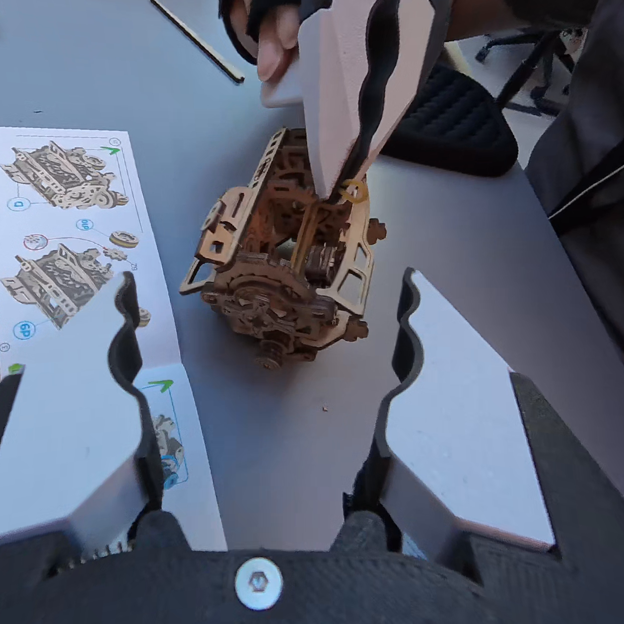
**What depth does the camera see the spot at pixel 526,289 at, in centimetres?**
30.7cm

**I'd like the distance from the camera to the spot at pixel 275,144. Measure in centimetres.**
17.7cm

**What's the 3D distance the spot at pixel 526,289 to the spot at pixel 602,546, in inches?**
10.7in

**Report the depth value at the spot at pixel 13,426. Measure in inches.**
2.8in

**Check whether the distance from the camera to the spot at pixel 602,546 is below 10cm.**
yes

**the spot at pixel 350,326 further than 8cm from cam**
yes

